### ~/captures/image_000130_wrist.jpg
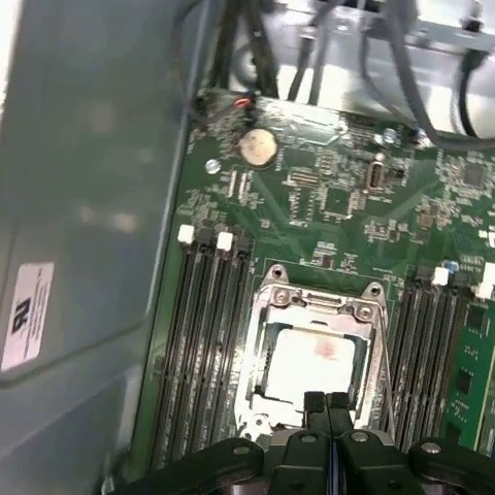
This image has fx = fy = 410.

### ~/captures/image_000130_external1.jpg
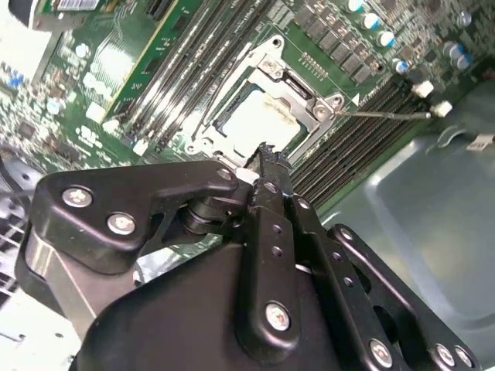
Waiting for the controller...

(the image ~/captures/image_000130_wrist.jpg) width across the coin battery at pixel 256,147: 0.021m.
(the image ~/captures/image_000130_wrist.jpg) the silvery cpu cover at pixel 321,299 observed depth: 0.223m.
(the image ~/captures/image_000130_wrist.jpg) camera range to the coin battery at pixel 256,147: 0.223m.
